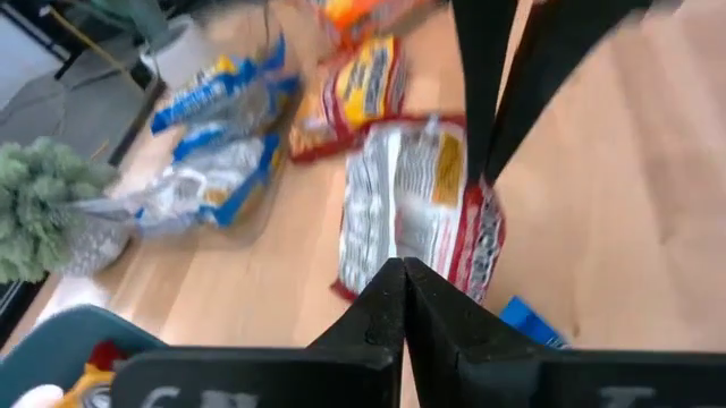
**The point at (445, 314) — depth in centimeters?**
7.0 cm.

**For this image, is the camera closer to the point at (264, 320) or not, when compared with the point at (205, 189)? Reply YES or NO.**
YES.

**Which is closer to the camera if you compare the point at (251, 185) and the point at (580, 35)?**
The point at (580, 35).

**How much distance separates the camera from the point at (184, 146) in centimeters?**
36.7 cm.

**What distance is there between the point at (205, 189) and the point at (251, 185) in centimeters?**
4.1 cm.

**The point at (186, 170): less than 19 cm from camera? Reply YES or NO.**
NO.

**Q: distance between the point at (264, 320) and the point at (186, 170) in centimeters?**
17.2 cm.

